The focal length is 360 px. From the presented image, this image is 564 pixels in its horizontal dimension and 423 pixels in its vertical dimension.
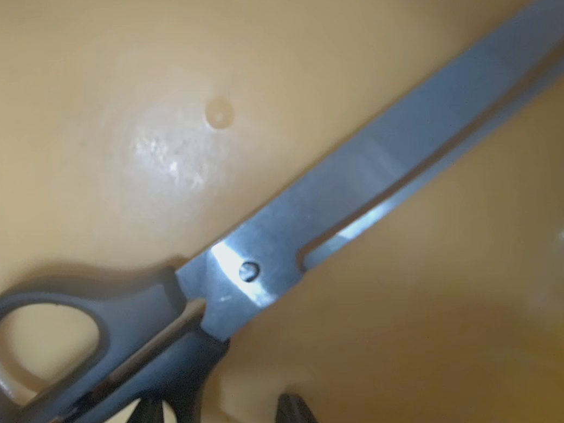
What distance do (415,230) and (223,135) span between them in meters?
0.051

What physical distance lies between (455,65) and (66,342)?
112 millimetres

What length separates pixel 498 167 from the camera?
0.297 ft

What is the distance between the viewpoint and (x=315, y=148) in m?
0.084

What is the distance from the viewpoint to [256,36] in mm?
77

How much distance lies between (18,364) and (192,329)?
53 mm

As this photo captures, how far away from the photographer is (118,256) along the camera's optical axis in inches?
3.42

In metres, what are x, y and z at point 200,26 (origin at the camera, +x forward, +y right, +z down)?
(0.075, -0.018, -0.037)

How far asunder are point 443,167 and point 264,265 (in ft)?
0.146

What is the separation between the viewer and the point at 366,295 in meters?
0.099

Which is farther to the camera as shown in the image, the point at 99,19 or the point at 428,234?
the point at 428,234

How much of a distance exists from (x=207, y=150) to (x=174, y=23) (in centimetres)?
2.6

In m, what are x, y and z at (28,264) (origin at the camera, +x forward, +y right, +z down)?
(0.086, -0.066, 0.013)

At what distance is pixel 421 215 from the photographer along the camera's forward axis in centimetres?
9.3

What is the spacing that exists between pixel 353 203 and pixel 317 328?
1.34 inches

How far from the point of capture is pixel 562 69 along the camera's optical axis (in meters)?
0.082

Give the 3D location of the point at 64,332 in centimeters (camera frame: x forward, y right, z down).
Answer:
(9.1, -5.9, 3.1)

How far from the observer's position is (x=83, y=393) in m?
0.088

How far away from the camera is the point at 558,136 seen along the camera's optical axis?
8.8cm
